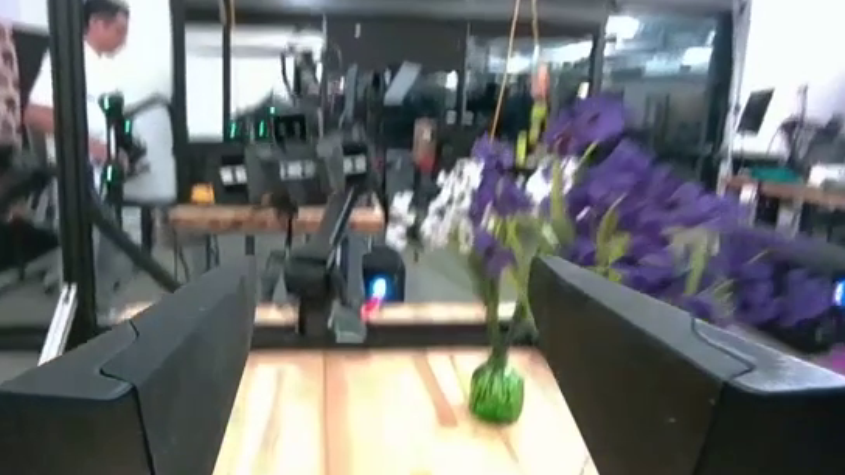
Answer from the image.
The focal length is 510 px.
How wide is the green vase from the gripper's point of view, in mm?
65 mm
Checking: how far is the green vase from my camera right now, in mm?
631 mm
